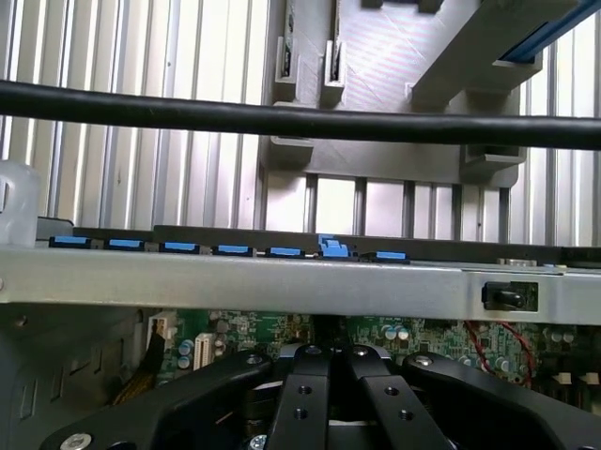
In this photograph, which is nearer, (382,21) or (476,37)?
(476,37)

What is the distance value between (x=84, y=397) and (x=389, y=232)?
0.226m

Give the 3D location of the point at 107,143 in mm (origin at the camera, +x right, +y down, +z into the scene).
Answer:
(-151, -67, 287)

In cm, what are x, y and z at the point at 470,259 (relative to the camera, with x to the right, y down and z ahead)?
(12.8, 2.3, 27.8)

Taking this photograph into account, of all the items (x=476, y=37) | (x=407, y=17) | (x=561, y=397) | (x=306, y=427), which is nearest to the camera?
(x=306, y=427)

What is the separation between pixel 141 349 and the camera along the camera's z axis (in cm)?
25.3

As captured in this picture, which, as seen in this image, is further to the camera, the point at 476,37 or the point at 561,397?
the point at 561,397

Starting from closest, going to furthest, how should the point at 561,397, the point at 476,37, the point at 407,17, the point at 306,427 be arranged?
the point at 306,427
the point at 476,37
the point at 561,397
the point at 407,17

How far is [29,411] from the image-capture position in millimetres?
144

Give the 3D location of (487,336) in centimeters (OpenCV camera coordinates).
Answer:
(14.0, 8.0, 27.3)

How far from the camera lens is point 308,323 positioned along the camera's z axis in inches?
10.57

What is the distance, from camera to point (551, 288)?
123 millimetres

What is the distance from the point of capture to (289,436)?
0.070 metres

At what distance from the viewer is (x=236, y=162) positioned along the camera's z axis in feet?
0.956

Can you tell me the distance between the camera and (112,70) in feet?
0.954

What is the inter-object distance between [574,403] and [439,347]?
4.23 inches

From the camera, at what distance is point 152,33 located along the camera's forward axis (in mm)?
294

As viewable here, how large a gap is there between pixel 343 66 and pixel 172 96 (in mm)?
136

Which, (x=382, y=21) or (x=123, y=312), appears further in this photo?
(x=382, y=21)

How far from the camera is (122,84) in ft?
0.954

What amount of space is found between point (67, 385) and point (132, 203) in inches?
5.90

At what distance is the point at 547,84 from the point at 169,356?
375 mm

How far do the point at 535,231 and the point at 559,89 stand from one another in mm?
124
